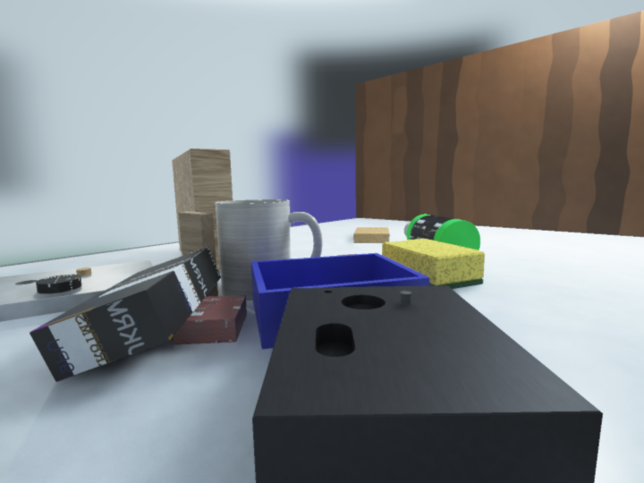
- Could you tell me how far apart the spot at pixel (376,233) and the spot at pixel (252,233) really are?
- 36.3 cm.
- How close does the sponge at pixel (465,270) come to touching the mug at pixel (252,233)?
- 10.1 cm.
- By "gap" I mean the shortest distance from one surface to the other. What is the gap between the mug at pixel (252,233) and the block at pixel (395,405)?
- 11.2 cm.
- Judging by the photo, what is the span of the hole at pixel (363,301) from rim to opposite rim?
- 2.6 cm.
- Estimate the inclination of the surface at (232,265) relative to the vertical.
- 1 degree.
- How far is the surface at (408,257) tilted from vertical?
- 1 degree.
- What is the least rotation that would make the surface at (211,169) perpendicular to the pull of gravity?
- 90 degrees.
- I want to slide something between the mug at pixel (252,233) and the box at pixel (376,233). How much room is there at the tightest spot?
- 27.3 cm.
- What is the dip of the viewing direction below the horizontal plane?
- 9 degrees.
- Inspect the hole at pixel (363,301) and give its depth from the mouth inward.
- 0.6 cm.
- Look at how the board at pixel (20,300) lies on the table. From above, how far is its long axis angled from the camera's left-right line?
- 30 degrees.
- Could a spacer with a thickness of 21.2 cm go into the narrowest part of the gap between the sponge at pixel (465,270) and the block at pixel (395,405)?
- No.
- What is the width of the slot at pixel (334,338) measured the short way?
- 1.7 cm.
